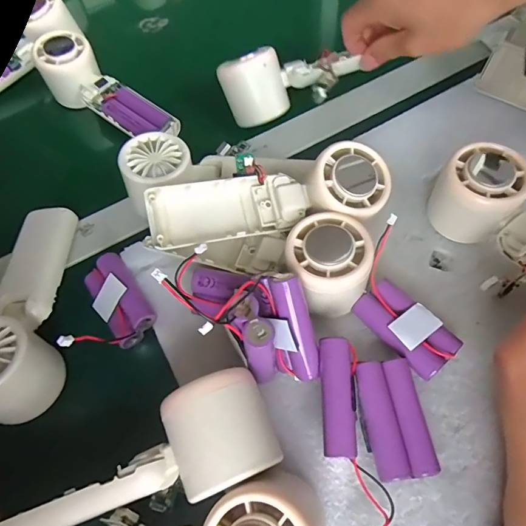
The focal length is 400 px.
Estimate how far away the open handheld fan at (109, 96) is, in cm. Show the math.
Endpoints: (58, 30), (177, 135)
Actual size: about 15.9 cm
Size in the image = sqrt((177 - 58)^2 + (135 - 30)^2) = 159 px
Distance from the camera = focal length * actual size / size in the image = 400 * 15.9 / 159 = 40.0 cm
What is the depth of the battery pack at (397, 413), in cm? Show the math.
Endpoints: (375, 361), (410, 477)
Actual size: about 7.3 cm
Size in the image = sqrt((410 - 375)^2 + (477 - 361)^2) = 121 px
Distance from the camera = focal length * actual size / size in the image = 400 * 7.3 / 121 = 24.1 cm
